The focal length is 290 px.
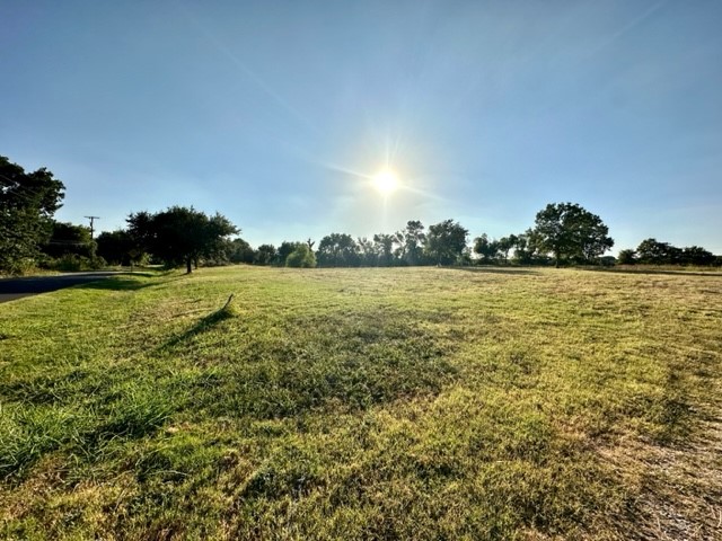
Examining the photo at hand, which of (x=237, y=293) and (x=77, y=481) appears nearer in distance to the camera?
(x=77, y=481)

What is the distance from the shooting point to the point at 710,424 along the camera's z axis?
3531mm

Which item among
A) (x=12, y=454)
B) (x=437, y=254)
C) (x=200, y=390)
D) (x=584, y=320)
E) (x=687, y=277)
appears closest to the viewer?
(x=12, y=454)

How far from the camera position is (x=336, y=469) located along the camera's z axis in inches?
109

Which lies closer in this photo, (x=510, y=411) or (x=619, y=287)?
(x=510, y=411)

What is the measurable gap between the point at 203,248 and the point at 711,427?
94.1 feet

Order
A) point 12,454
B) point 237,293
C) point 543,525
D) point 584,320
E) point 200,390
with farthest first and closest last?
point 237,293 → point 584,320 → point 200,390 → point 12,454 → point 543,525

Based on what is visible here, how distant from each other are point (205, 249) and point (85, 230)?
39055mm

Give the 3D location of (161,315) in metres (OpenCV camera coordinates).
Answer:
(-6.07, 1.36, 8.80)

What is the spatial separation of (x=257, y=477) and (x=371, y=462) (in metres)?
1.08

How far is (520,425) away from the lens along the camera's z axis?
3.47m

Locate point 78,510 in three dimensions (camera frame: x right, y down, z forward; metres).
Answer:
(-2.23, 1.89, 2.28)

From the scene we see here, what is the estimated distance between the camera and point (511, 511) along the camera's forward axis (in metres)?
2.30

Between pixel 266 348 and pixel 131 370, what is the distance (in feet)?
7.33

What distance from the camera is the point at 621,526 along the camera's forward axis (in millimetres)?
2182

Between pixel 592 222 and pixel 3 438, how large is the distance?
54425mm

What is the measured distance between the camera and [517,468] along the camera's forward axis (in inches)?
109

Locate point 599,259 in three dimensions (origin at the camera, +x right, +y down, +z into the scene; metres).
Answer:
(46.22, -2.08, 55.97)

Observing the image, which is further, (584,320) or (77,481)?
(584,320)

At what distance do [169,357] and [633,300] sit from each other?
14.1 meters

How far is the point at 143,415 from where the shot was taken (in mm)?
3529

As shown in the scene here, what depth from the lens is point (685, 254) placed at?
2047 inches

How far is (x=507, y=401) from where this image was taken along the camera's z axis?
4.03 m
